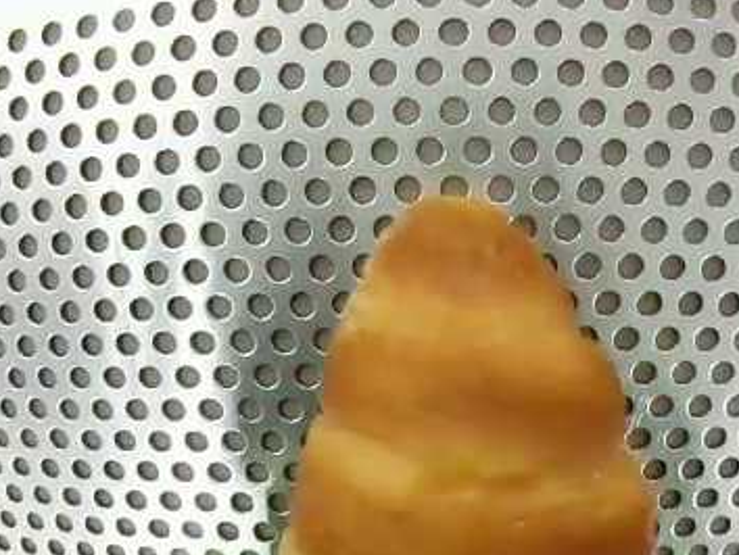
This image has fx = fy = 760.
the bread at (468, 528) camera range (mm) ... 96
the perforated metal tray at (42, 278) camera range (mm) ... 147
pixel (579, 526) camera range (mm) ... 97
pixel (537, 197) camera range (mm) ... 134
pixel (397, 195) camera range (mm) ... 137
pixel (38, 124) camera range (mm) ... 140
